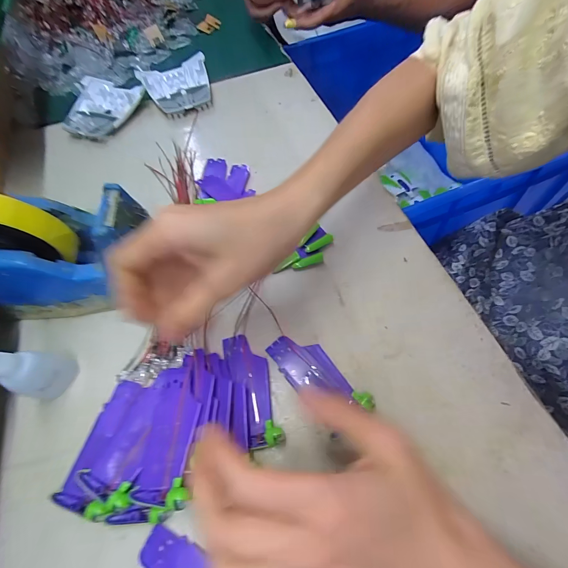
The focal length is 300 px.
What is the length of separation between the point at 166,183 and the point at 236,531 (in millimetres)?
351

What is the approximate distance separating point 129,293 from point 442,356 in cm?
24.3

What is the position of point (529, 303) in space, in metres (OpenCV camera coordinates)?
(0.257, 0.020, 0.316)

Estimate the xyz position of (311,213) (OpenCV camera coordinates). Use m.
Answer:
(0.017, -0.043, 0.187)

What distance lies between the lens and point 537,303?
30.0 cm

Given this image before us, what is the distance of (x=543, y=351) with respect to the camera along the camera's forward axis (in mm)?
288

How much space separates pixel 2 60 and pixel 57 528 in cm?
65.2

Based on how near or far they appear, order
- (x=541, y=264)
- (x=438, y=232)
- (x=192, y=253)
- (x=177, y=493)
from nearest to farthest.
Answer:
(x=192, y=253), (x=177, y=493), (x=541, y=264), (x=438, y=232)

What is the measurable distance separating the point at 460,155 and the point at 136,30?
0.566m

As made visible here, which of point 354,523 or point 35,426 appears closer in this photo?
point 354,523

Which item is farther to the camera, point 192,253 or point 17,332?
point 17,332

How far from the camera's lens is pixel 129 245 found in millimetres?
174

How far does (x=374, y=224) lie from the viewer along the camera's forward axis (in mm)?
318

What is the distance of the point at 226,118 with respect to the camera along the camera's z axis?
1.376ft

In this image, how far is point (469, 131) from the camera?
0.795 ft

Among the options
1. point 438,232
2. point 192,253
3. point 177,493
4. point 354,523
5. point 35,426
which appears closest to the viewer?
point 354,523

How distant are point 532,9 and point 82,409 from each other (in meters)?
0.430

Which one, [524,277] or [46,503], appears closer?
[46,503]

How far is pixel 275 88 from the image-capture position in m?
0.436

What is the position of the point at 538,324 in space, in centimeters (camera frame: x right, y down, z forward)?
(24.4, 3.9, 29.0)

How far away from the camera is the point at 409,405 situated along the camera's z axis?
0.772ft

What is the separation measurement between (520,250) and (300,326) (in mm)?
280

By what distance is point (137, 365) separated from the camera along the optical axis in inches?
10.32
